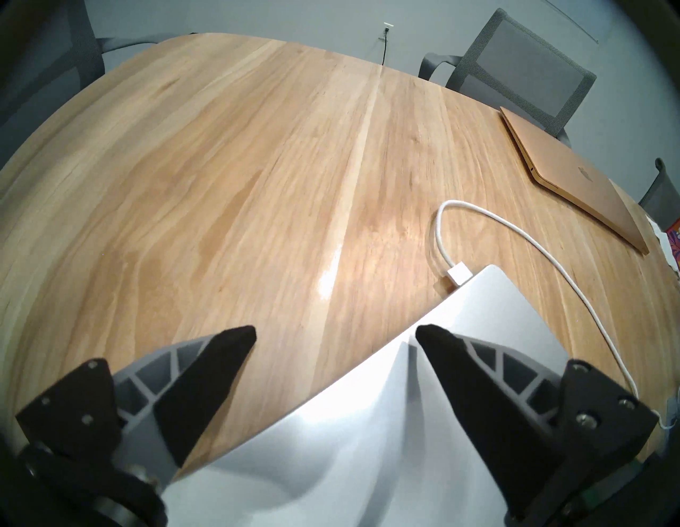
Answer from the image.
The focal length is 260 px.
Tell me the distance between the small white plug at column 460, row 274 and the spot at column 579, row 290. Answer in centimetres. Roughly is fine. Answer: 15 centimetres
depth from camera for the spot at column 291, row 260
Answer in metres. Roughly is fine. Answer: The spot at column 291, row 260 sits about 0.15 metres away.
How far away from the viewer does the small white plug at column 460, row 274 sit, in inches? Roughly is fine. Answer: I'd say 7 inches.
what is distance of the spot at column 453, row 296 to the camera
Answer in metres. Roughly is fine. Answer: I'd estimate 0.15 metres.
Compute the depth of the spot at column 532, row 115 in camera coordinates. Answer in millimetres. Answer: Approximately 846 millimetres.
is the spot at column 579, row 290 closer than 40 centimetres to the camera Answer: Yes.
